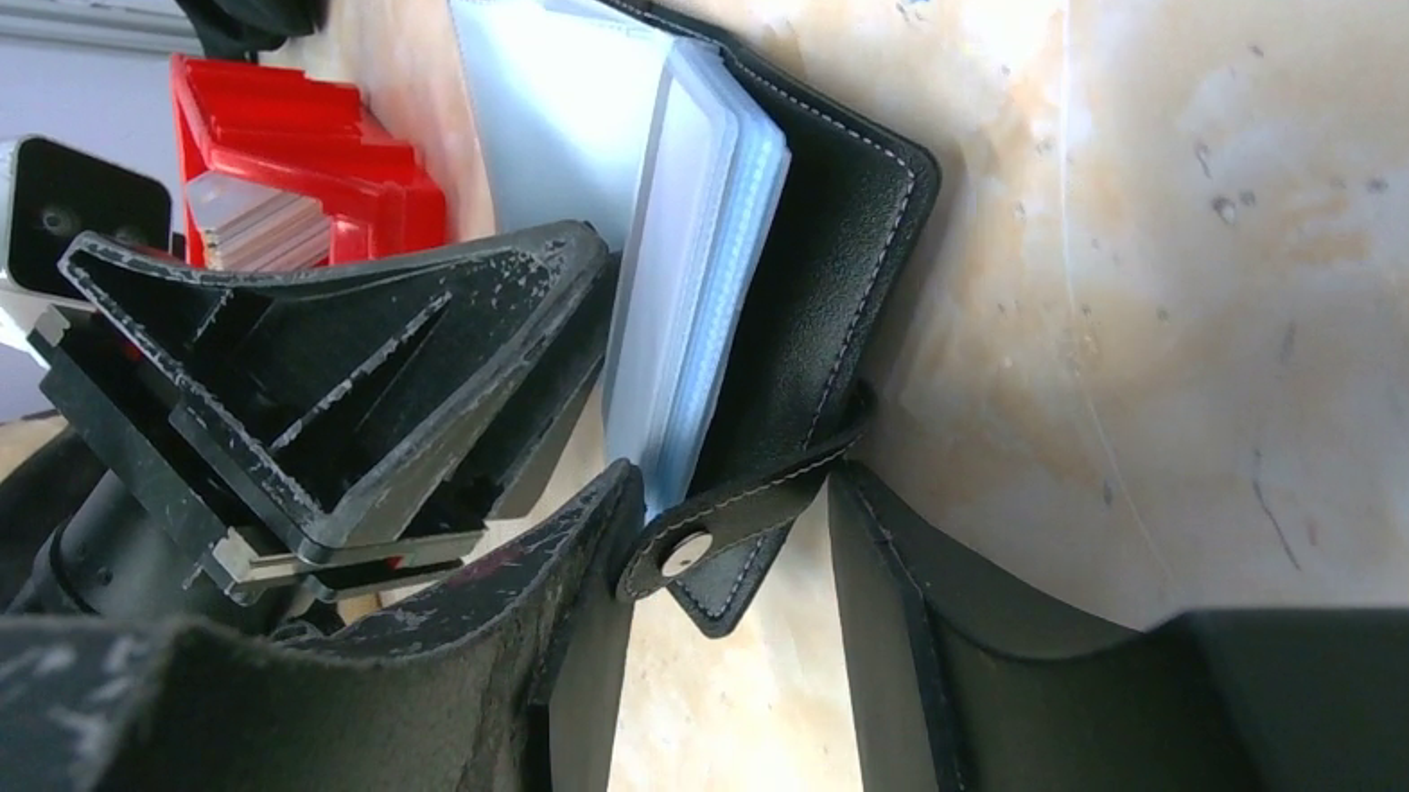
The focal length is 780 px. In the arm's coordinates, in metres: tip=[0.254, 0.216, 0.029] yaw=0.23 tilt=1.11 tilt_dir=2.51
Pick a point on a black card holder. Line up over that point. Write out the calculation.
Black card holder: at (864, 176)
Going straight down, the gripper lands at: (741, 472)
Gap right in the picture ≈ 0.025 m
Gap up in the picture ≈ 0.054 m
Picture right, in the arm's axes = (cos(yaw), sin(yaw)) = (cos(0.23), sin(0.23)) = (0.974, 0.228)
Picture up, in the arm's axes = (-sin(yaw), cos(yaw)) = (-0.228, 0.974)
Move = gap right · picture right + gap up · picture up = 0.025 · (0.974, 0.228) + 0.054 · (-0.228, 0.974) = (0.012, 0.058) m
New position = tip + move = (0.254, 0.216) + (0.012, 0.058) = (0.266, 0.274) m
Length of the move = √(0.012² + 0.058²) = 0.059 m
Lined up before the move (within 0.02 m)? 0.059 ≥ 0.02, so no
